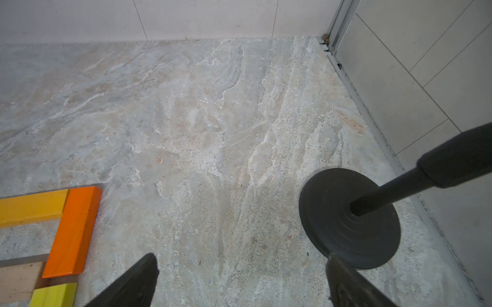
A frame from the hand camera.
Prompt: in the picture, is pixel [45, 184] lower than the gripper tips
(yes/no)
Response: no

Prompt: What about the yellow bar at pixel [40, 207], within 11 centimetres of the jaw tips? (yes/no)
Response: no

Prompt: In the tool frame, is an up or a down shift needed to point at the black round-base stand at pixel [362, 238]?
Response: down

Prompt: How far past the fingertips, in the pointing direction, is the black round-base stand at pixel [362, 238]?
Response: 7.8 centimetres

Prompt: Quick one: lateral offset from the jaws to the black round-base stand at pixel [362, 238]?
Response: right by 14.1 centimetres

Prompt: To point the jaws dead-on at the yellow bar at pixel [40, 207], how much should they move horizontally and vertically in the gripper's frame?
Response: left by 23.4 centimetres; down by 4.5 centimetres

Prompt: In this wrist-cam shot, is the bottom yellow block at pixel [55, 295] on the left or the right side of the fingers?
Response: left

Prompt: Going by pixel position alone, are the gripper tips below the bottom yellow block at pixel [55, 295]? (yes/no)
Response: no

